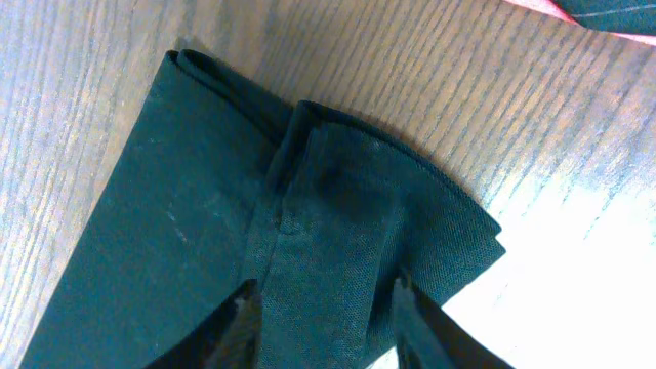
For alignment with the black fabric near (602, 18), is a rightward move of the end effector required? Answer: Yes
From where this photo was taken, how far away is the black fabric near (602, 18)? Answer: Maybe 10.8 centimetres.
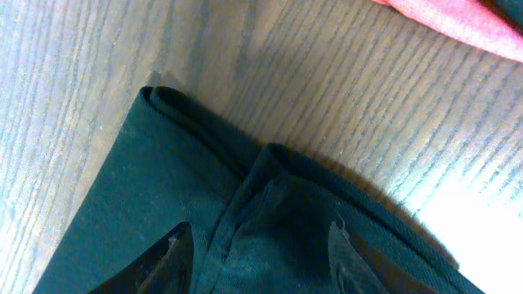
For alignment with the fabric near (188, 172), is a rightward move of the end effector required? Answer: No
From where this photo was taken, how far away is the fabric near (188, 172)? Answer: Maybe 13.5 centimetres.
